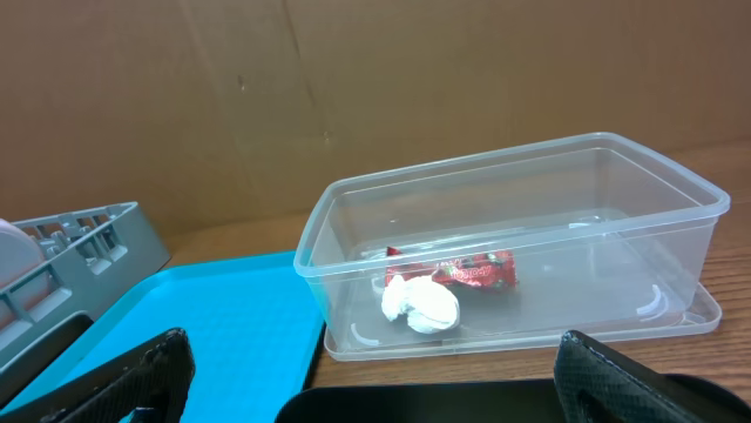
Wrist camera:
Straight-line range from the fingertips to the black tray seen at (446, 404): 18.6 cm.
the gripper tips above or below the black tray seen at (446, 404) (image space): Above.
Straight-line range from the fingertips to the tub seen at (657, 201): 34.2 cm.
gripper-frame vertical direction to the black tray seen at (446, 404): Down.
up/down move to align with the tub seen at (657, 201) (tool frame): 5.8 cm down.
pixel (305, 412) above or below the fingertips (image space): Below.
